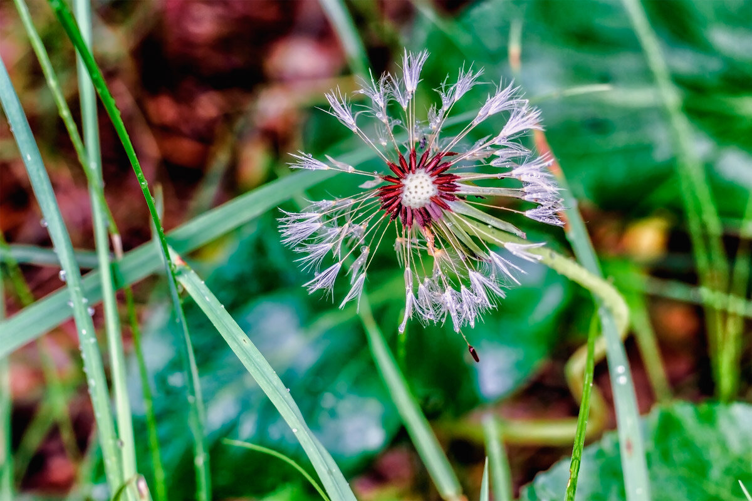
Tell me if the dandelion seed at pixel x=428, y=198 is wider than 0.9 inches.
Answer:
yes
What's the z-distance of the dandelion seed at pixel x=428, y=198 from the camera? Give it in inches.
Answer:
4.0
